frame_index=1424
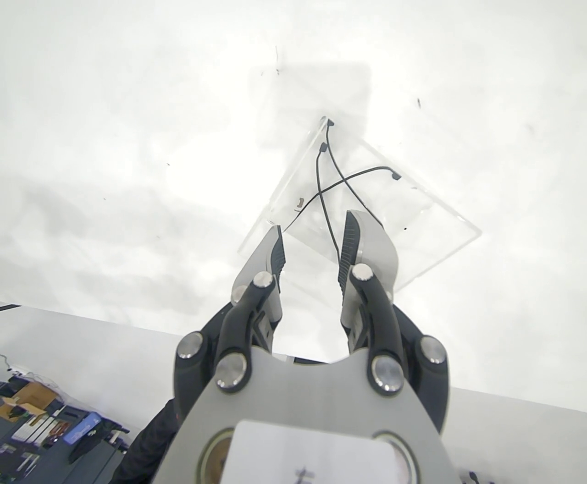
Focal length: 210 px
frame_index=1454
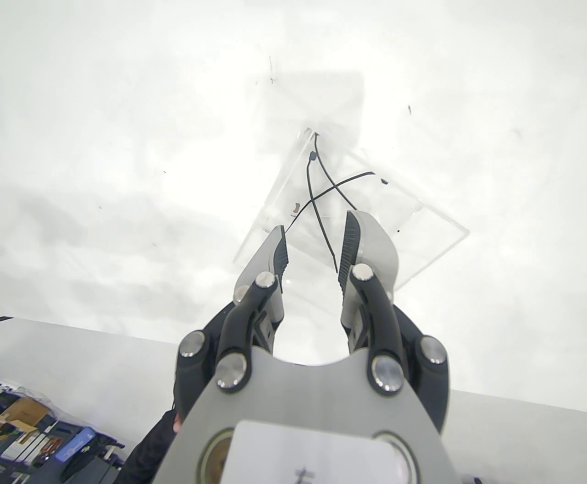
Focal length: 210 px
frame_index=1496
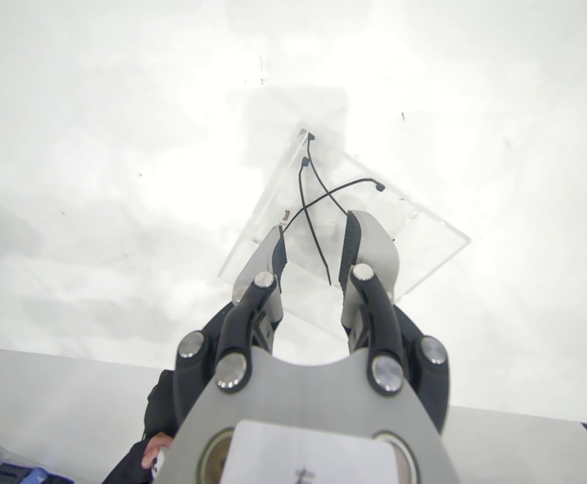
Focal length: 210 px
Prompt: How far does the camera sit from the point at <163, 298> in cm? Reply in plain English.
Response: Around 18.6 centimeters.

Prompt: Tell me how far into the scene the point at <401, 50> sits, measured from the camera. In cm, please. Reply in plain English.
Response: Roughly 9.9 centimeters.

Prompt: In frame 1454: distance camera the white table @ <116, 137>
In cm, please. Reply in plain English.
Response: 14.1 centimeters from the camera.

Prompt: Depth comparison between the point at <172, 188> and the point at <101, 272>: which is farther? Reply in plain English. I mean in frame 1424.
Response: The point at <101, 272>, it's more distant.

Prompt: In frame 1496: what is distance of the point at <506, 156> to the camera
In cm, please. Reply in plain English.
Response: 11.5 centimeters, roughly.

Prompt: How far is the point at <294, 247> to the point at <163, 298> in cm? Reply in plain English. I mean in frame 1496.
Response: ~13.6 centimeters

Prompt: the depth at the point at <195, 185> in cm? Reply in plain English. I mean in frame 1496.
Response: About 13.6 centimeters from the camera.

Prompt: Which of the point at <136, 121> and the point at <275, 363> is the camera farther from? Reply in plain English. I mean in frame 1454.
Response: The point at <136, 121>, it's more distant.

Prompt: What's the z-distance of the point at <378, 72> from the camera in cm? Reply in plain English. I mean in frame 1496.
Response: 10.3 centimeters, roughly.

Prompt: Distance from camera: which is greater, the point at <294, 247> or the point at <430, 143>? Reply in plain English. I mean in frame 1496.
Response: That would be the point at <294, 247>.

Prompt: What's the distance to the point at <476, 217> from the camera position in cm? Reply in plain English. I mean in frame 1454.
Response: Looks like 13.6 centimeters.

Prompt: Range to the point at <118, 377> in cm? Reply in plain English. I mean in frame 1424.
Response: Depth: 214.2 centimeters.

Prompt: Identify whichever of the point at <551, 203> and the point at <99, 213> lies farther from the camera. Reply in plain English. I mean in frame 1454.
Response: The point at <99, 213> is the more distant one.

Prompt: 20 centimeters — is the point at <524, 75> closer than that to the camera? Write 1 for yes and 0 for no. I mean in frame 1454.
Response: 1

